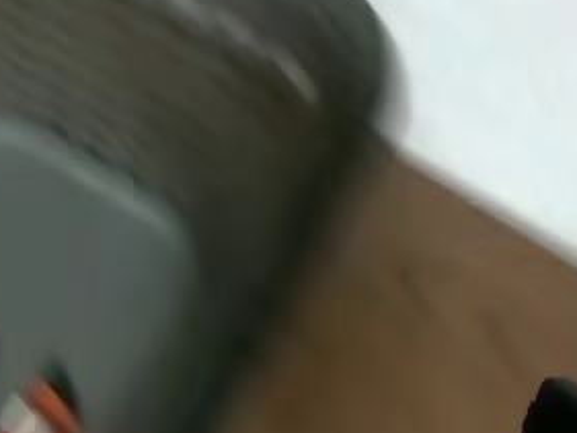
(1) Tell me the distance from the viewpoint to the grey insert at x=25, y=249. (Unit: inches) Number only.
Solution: 18.4
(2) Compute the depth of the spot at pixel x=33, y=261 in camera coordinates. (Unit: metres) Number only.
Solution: 0.466
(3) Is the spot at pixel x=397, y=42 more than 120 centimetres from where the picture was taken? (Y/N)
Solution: N
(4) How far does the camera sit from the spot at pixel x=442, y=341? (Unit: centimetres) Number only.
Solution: 56.8
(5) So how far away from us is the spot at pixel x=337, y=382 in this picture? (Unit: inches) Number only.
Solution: 20.8
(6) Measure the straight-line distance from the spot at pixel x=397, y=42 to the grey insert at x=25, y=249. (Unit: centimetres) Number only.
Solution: 32.0
